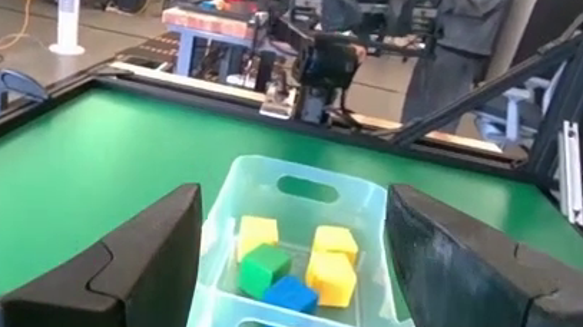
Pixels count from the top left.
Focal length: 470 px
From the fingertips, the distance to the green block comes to 265 millimeters.
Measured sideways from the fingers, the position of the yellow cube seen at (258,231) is 9 millimeters to the left.
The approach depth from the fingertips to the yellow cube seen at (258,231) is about 248 millimeters.
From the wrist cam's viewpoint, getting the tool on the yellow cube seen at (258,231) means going down.
